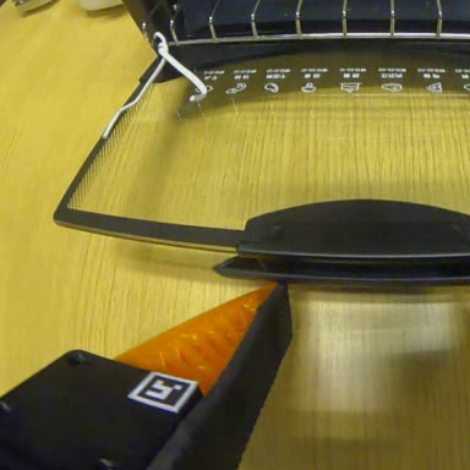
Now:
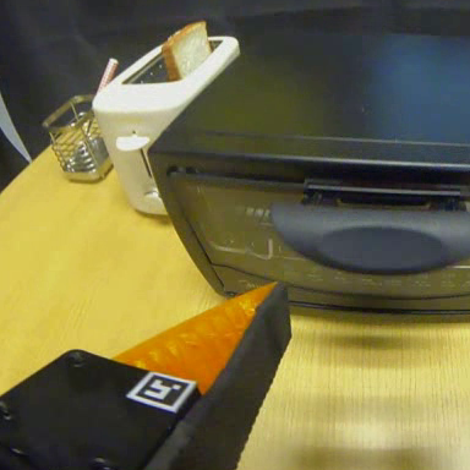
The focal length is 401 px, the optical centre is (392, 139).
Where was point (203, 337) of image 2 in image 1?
on the gripper
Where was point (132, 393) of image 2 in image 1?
on the gripper
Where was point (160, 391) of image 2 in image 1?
on the gripper
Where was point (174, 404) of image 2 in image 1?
on the gripper
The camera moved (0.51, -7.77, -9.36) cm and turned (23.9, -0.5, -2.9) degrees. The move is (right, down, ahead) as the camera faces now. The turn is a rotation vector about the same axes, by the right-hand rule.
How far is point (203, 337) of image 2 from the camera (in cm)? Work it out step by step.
Same point in image 1: it moves with the camera, so can't triangulate
Depth by eye ≈ 9.8 cm
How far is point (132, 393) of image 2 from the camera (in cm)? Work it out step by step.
Same point in image 1: it moves with the camera, so can't triangulate
Depth by eye ≈ 5.6 cm
